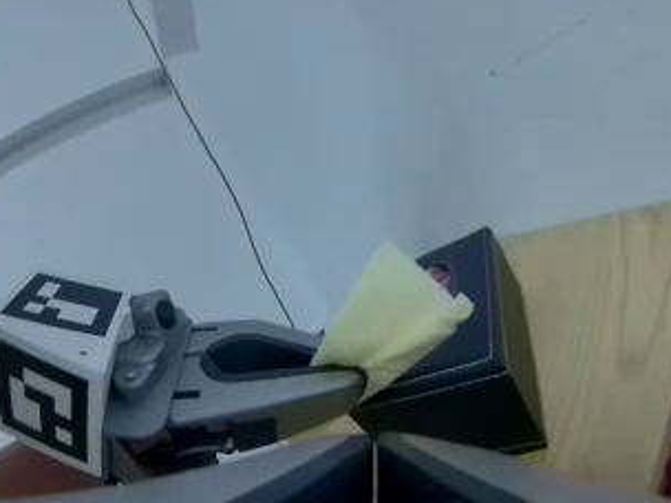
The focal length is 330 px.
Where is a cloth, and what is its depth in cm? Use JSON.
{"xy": [396, 318], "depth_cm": 17.6}
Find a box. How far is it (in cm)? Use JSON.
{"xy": [462, 351], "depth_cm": 20.7}
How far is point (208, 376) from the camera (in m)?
0.16
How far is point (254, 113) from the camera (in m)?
0.74
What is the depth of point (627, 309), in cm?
25.7
